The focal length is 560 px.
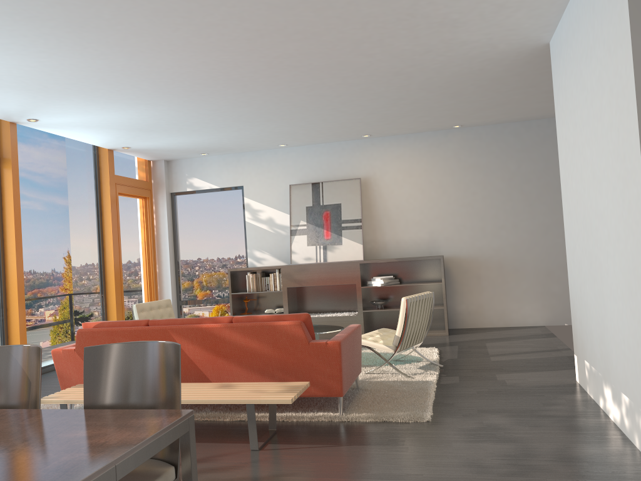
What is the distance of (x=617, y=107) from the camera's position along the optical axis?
130 inches

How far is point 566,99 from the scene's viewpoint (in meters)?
4.66

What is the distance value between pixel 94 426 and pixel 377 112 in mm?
6023

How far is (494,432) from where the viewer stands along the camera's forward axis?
12.6 ft

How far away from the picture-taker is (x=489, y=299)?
8627 millimetres

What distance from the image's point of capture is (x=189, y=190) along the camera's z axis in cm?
984

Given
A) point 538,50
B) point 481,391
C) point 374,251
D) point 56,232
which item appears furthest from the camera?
point 374,251

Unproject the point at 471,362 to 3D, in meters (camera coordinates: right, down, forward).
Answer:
(1.68, 1.41, 6.18)

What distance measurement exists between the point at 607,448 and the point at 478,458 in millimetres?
808

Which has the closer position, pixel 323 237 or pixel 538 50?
pixel 538 50

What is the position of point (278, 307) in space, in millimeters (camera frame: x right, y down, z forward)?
(-695, 1204, 9263)

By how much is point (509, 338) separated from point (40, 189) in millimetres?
6610

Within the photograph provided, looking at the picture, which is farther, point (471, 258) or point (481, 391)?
point (471, 258)

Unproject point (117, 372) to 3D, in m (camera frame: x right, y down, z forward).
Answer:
(-0.92, 0.62, 2.53)

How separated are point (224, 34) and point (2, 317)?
4.51 metres

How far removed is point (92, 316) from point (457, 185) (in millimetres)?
5922

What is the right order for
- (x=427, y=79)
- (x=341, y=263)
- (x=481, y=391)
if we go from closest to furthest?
(x=481, y=391), (x=427, y=79), (x=341, y=263)

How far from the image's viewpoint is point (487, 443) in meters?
3.66

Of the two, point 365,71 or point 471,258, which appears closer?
point 365,71

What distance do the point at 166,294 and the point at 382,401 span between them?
19.7 ft

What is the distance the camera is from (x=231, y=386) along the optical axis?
13.9ft

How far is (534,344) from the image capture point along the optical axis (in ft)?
22.9

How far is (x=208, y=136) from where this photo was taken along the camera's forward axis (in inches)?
322
